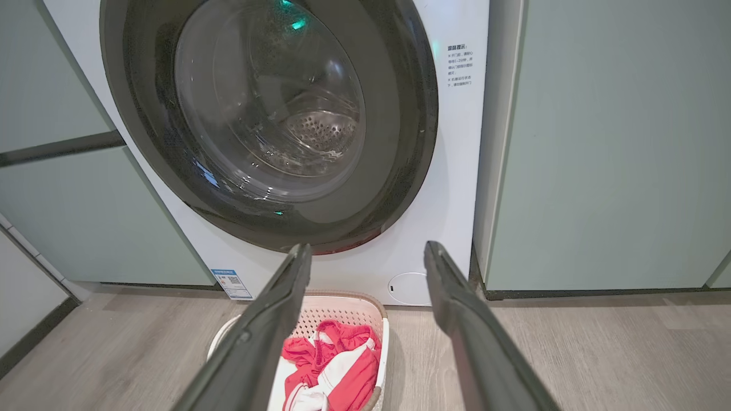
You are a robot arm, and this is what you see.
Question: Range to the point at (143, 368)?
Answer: ~65.4 cm

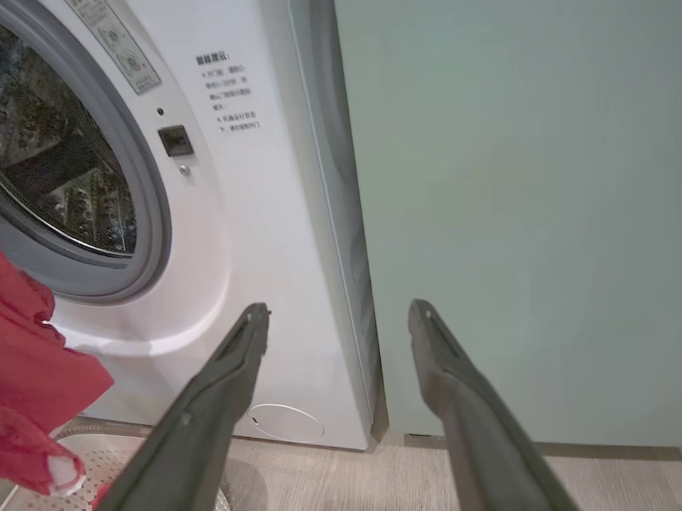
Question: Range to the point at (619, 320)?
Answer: ~29.0 cm

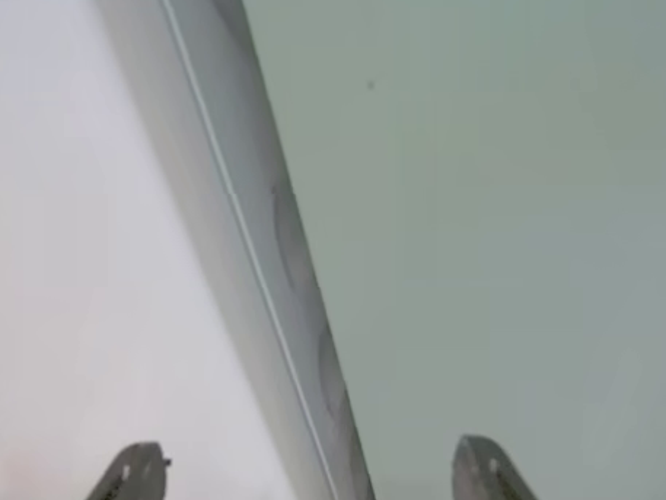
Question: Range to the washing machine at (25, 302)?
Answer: ~27.3 cm

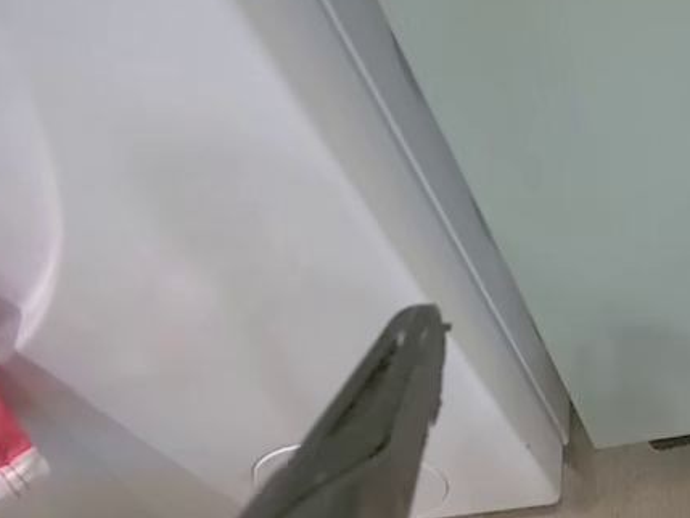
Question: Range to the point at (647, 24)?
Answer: ~22.8 cm

